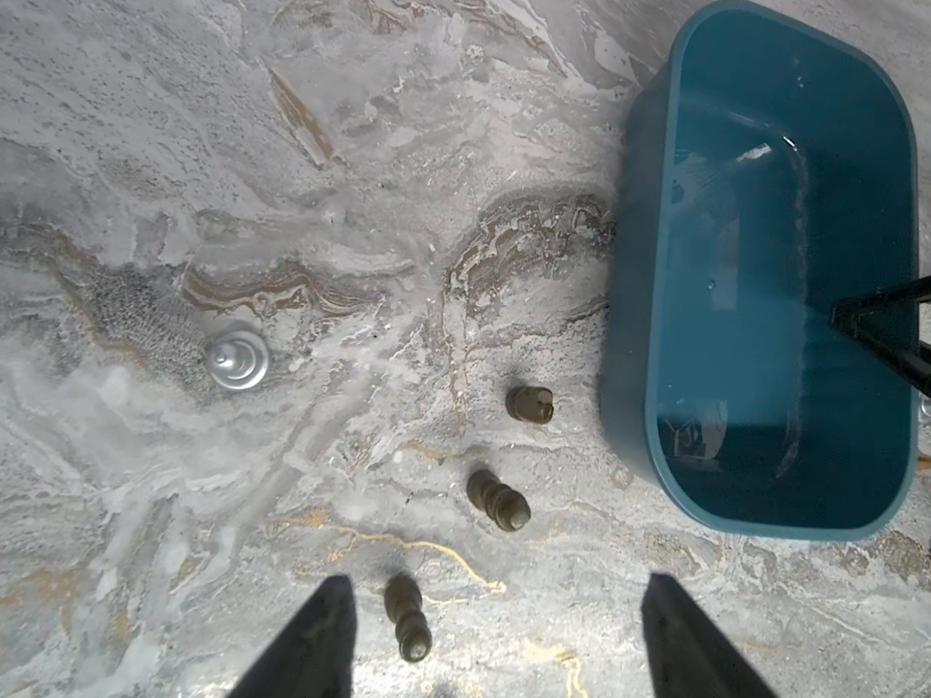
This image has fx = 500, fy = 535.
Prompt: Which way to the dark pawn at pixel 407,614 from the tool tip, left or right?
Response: left

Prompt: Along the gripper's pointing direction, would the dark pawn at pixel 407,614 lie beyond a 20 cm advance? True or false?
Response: False.

